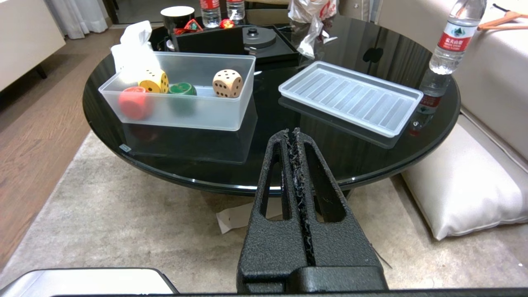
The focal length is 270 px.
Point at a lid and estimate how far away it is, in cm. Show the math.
Pixel: (350, 97)
Edges: (292, 77), (410, 116)
Size in the image = sqrt((410 - 292)^2 + (116 - 77)^2) = 124 px
Real size: about 26.4 cm
Depth = focal length * real size / size in the image = 270 * 26.4 / 124 = 57.5 cm
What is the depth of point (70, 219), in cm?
84.5
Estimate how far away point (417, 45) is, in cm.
79.3
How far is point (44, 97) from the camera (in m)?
1.400
